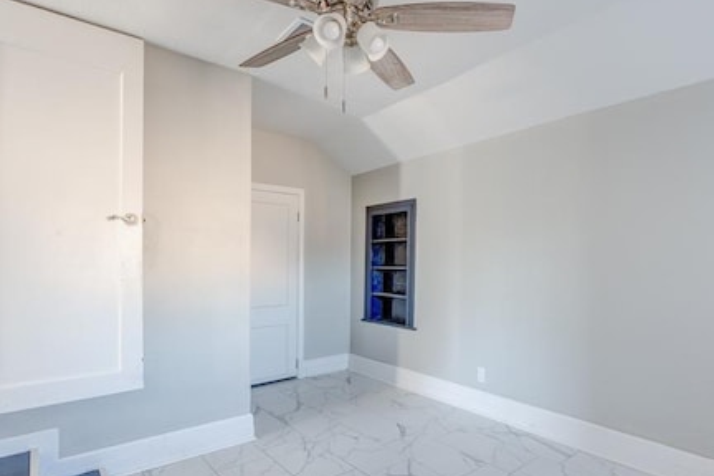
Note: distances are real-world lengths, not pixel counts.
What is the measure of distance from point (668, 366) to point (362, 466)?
6.57 feet

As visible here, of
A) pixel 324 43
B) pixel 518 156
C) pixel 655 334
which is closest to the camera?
pixel 324 43

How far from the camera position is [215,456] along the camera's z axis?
2828mm

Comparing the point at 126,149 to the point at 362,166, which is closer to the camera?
the point at 126,149

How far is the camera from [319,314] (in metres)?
4.85

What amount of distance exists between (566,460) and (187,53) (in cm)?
364

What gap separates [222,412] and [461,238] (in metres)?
2.36

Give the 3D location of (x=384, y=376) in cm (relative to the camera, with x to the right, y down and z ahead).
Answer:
(32, 150, 448)

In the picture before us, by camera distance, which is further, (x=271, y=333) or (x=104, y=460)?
(x=271, y=333)

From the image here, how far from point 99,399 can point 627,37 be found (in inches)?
145

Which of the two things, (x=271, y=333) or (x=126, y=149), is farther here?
(x=271, y=333)

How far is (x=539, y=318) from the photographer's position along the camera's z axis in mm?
3051

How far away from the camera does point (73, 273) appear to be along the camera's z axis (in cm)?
246

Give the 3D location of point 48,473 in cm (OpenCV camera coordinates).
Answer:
(-165, 129, 247)

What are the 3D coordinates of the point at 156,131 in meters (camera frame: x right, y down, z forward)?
(-1.23, -0.66, 2.86)

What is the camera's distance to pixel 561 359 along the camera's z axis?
288cm

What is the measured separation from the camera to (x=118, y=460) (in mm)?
2633

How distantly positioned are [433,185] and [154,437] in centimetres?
297

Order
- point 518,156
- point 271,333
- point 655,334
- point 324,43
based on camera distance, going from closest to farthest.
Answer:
point 324,43
point 655,334
point 518,156
point 271,333

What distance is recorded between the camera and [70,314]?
244 centimetres

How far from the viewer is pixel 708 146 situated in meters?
2.22

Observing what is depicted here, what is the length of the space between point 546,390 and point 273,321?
9.24 ft

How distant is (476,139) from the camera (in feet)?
11.9
